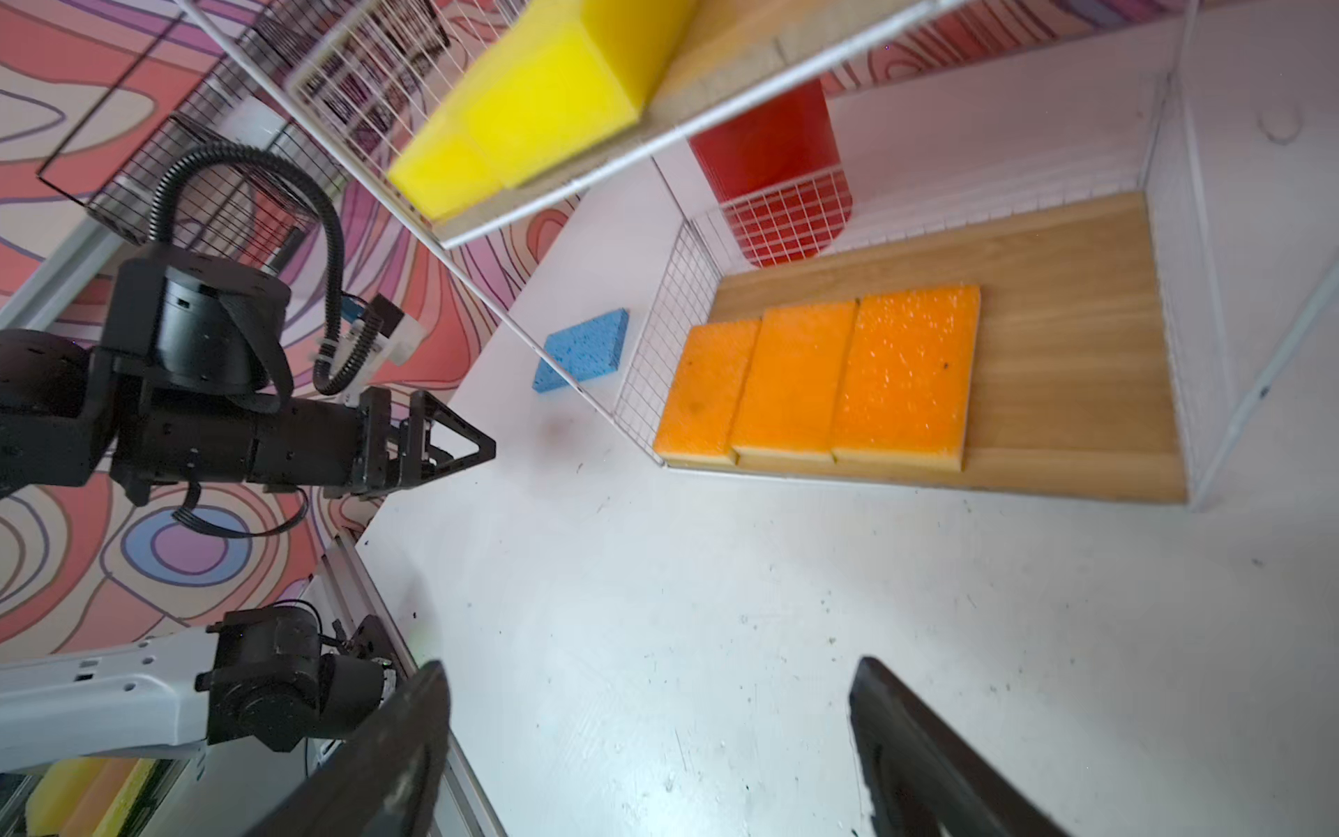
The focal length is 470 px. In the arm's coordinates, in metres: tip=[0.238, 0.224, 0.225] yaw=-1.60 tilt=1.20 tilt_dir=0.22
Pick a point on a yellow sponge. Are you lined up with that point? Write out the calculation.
Yellow sponge: pixel (560, 85)
Spot straight below the gripper: (866, 753)
Offset right in the image ≈ 0.008 m (as if seen from straight overhead; perspective puts the point's pixel left of the landing spot)
Offset up in the image ≈ 0.140 m
Image right, in the arm's axes = (cos(yaw), sin(yaw)) = (cos(-1.60), sin(-1.60)) = (-0.029, -1.000)
Image up, in the arm's axes = (-sin(yaw), cos(yaw)) = (1.000, -0.029)
Move = offset right × image right + offset up × image up = 0.008 × (-0.029, -1.000) + 0.140 × (1.000, -0.029) = (0.140, -0.012) m
Target = tip + move = (0.238, 0.224) + (0.140, -0.012) = (0.378, 0.212) m
Distance to move = √(0.140² + (-0.012)²) = 0.141 m
Lined up (within 0.02 m)? 0.141 ≥ 0.02, so no
